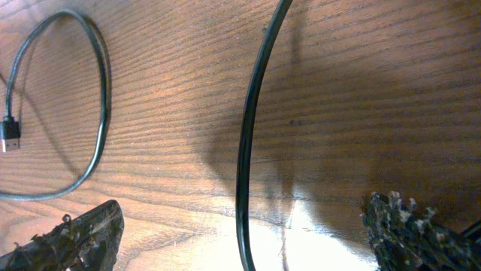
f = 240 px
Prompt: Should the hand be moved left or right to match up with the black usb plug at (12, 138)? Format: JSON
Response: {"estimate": "left"}

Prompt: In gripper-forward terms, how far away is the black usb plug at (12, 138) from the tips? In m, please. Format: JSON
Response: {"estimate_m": 0.151}

